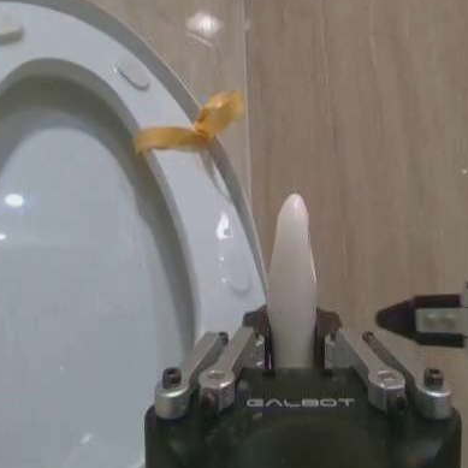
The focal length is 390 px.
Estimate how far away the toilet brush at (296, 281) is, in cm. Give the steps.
Real size: about 2.2 cm
Edge pixels: (268, 281), (317, 281)
Size in pixels = 317 - 268 = 49 px
Depth = focal length * real size / size in pixels = 390 * 2.2 / 49 = 17.5 cm
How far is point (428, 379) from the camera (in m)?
0.122
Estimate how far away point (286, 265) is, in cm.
17.7
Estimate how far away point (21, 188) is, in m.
0.360
